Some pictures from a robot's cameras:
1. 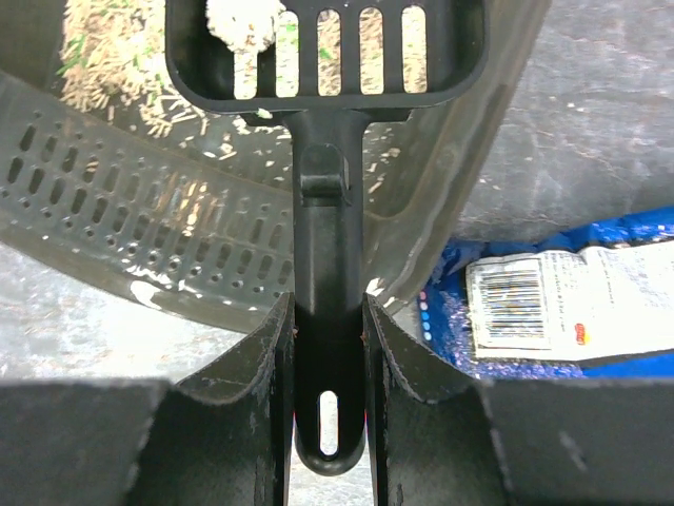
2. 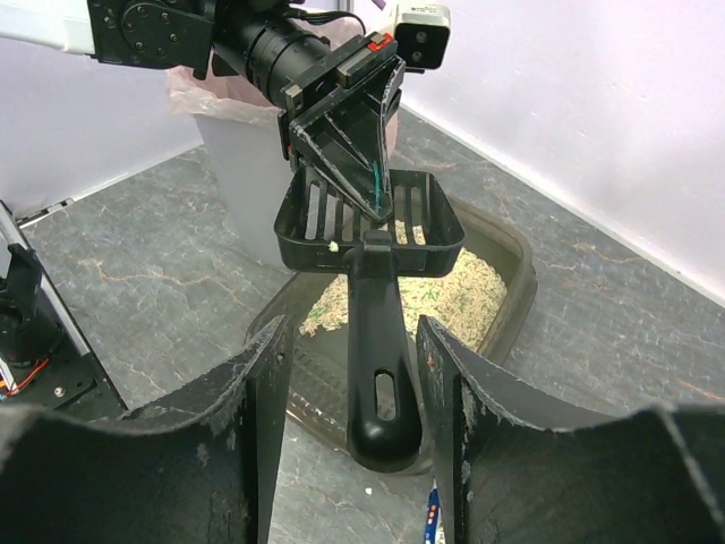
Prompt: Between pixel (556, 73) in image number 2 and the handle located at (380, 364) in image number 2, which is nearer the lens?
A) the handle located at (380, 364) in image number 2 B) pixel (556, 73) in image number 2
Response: A)

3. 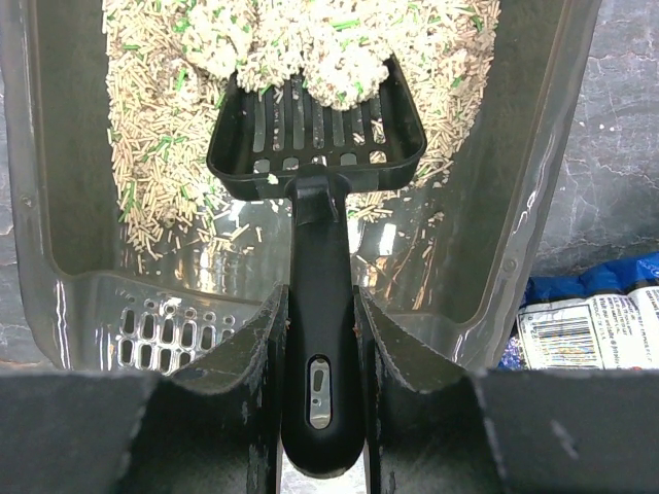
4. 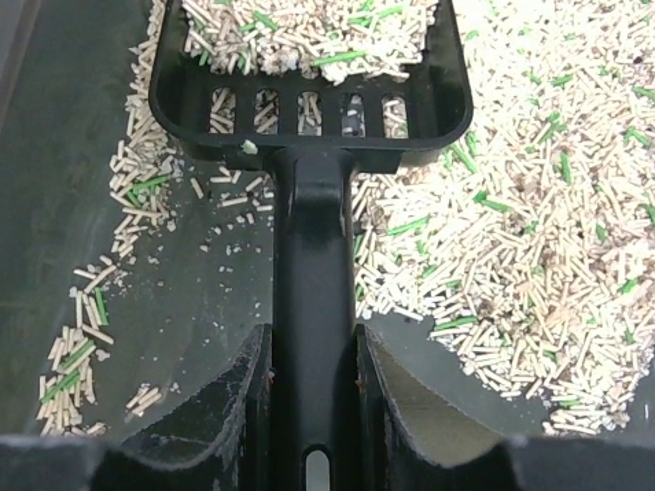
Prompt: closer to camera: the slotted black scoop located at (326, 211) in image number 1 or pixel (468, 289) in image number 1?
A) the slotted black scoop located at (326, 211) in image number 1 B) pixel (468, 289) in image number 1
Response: A)

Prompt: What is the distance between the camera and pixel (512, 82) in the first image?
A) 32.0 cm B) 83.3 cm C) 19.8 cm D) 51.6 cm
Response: C)

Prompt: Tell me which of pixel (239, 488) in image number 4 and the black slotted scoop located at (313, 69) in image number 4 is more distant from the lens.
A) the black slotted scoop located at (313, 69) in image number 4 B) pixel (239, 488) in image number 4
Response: A)

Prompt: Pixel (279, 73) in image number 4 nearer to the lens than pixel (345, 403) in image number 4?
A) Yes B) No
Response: B)

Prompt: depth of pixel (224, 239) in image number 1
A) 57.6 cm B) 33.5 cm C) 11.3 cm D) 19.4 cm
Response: D)

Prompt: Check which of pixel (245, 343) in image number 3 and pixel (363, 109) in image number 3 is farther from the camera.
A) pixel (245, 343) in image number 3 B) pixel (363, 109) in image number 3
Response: B)

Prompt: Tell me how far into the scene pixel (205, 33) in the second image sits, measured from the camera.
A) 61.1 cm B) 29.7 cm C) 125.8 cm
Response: B)

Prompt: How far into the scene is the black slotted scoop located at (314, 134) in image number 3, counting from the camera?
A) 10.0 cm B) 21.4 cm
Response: B)

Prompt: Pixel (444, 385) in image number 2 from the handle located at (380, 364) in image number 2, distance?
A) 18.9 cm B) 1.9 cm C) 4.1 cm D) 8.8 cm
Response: C)

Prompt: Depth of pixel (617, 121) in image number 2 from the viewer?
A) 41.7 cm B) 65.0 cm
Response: B)

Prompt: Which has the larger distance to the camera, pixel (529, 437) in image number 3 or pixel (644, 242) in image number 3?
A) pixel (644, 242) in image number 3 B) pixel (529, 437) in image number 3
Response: A)

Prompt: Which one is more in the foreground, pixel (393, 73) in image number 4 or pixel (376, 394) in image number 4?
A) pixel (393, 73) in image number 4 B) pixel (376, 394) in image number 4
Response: B)

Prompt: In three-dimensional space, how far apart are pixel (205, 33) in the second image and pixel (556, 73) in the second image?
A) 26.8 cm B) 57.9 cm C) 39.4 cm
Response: B)

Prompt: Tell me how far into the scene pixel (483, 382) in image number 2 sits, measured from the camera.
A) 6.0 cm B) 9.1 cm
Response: B)

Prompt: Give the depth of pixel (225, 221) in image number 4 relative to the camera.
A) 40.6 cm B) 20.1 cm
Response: B)

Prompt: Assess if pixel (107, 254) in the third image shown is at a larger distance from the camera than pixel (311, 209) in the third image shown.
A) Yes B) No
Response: A)

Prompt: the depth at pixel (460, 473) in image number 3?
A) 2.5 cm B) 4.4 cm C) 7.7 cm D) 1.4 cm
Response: B)

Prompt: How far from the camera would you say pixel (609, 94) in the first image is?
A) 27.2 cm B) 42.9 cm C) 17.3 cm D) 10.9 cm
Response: A)

